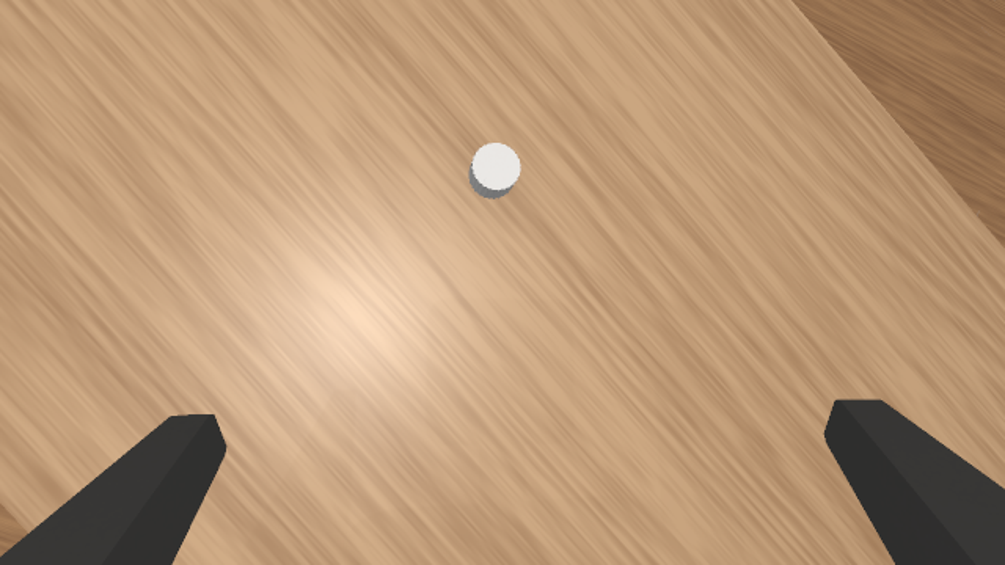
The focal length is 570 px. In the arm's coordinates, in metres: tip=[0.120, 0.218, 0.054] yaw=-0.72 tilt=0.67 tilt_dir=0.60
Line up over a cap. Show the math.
Cap: at (493, 170)
Spot straight below the gripper: (459, 384)
Gap right in the image ~ 0.012 m
Gap up in the image ~ 0.072 m
Image right, in the arm's axes = (cos(yaw), sin(yaw)) = (cos(-0.72), sin(-0.72)) = (0.752, -0.659)
Image up, in the arm's axes = (-sin(yaw), cos(yaw)) = (0.659, 0.752)
Move = gap right * image right + gap up * image up = 0.012 * (0.752, -0.659) + 0.072 * (0.659, 0.752) = (0.056, 0.046) m
Goal = tip + move = (0.120, 0.218) + (0.056, 0.046) = (0.176, 0.264) m
Distance to move = sqrt(0.056**2 + 0.046**2) = 0.072 m
Already lined up (within 0.02 m)? 0.072 >= 0.02, so no
